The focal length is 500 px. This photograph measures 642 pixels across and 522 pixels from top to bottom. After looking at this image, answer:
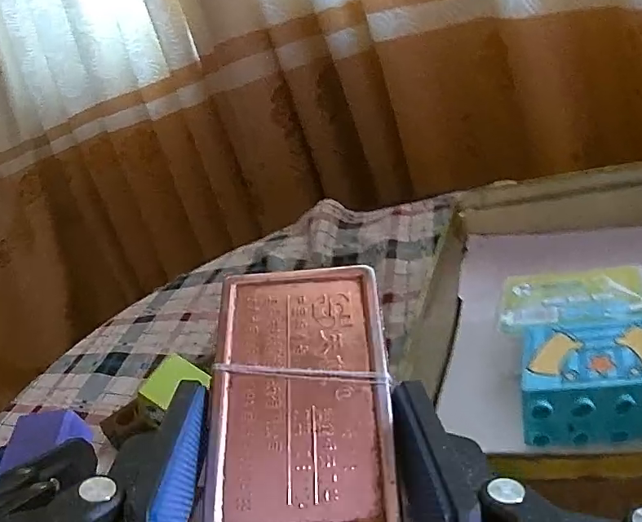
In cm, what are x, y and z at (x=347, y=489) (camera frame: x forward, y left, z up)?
(9.6, -0.6, -4.7)

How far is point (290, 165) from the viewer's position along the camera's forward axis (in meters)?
0.708

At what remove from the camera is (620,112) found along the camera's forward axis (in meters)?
0.451

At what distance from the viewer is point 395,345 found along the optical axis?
0.920 ft

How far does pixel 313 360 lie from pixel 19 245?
1214 mm

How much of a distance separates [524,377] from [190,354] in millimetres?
230

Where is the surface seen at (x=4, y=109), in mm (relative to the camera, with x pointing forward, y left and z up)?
(1053, 801, 390)

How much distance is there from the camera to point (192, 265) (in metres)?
1.019

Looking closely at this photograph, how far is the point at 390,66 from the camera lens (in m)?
0.545

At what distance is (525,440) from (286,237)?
0.294 m

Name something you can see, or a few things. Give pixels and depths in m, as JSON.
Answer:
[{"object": "purple block", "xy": [43, 433], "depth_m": 0.182}, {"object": "copper-coloured flat tin", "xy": [302, 396], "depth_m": 0.111}, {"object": "teal toy block", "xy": [602, 392], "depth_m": 0.154}, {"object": "green card", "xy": [577, 294], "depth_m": 0.209}, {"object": "gold tray", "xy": [602, 470], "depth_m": 0.119}]

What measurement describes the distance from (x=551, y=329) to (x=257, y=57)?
0.572 m

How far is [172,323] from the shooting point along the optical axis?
36.9 centimetres

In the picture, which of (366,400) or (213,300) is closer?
(366,400)

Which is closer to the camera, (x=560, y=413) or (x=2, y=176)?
(x=560, y=413)

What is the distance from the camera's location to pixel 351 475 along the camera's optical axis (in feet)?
0.320

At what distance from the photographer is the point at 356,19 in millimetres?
554

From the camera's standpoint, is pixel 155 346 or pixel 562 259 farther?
pixel 155 346
